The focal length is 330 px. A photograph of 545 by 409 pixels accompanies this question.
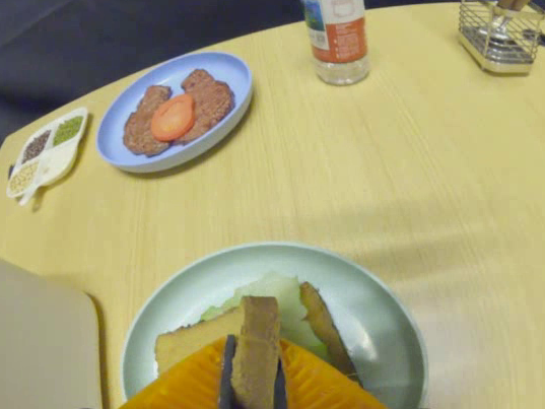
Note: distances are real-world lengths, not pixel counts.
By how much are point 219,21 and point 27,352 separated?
0.644 meters

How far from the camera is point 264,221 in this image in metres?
0.271

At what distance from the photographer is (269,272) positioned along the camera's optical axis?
0.226 metres

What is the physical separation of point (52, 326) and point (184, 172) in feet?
0.701

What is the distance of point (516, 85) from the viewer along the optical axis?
281 mm

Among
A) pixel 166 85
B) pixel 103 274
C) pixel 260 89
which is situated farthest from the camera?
pixel 166 85

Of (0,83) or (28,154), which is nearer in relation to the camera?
(28,154)

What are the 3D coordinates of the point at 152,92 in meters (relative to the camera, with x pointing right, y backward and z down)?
(-0.161, -0.398, -0.173)

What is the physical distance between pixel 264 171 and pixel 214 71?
7.92 inches

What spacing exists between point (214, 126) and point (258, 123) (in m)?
0.047

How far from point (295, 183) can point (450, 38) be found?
1.125 feet

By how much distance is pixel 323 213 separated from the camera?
26.1 centimetres

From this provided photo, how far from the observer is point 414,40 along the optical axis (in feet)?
1.191

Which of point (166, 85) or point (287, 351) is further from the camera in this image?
point (166, 85)

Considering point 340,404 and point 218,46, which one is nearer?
point 340,404

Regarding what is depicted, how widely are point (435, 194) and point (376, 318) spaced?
0.127m

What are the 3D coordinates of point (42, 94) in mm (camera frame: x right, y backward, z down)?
(-515, -557, -282)

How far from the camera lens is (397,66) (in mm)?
342

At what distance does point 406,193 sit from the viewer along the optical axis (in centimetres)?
25.2

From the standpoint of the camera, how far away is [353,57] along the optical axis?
11.84 inches

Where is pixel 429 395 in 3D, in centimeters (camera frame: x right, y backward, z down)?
(10.4, -15.8, 14.3)

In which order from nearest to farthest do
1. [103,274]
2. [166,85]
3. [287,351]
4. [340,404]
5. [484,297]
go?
[340,404]
[287,351]
[484,297]
[103,274]
[166,85]

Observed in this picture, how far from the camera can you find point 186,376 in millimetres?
101
